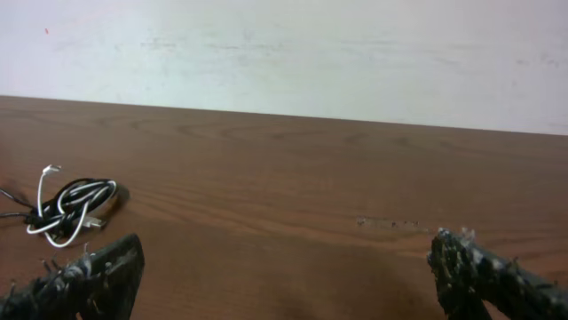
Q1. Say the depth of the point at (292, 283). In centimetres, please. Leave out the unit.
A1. 27.6

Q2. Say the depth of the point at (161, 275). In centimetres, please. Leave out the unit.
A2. 28.5

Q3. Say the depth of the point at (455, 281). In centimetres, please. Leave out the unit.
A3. 7.5

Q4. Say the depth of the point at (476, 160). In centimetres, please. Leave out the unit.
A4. 45.1

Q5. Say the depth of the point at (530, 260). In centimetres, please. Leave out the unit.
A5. 28.9

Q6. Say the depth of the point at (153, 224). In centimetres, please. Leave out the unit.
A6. 34.5

